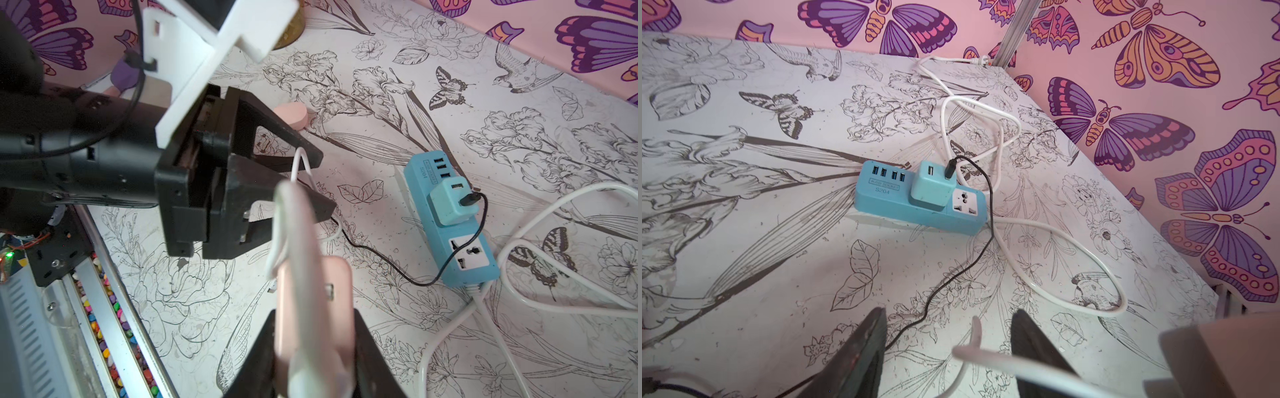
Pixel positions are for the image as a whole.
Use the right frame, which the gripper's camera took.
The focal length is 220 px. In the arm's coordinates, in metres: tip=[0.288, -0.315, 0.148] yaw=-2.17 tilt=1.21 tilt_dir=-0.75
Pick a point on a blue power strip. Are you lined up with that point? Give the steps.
Blue power strip: pixel (884, 200)
Where the gripper would land, going straight down: (891, 362)
Offset right in the picture ≈ -0.037 m
Offset up in the picture ≈ 0.130 m
Picture right, in the arm's axes = (cos(yaw), sin(yaw)) = (cos(-2.17), sin(-2.17)) = (-0.564, -0.826)
Picture up, in the arm's axes = (-sin(yaw), cos(yaw)) = (0.826, -0.564)
Move = offset right × picture right + offset up × picture up = -0.037 × (-0.564, -0.826) + 0.130 × (0.826, -0.564) = (0.128, -0.043) m
Goal = tip + move = (0.288, -0.315) + (0.128, -0.043) = (0.416, -0.358) m
Length of the move = √(0.128² + (-0.043)²) = 0.135 m
Lined up (within 0.02 m)? 0.135 ≥ 0.02, so no
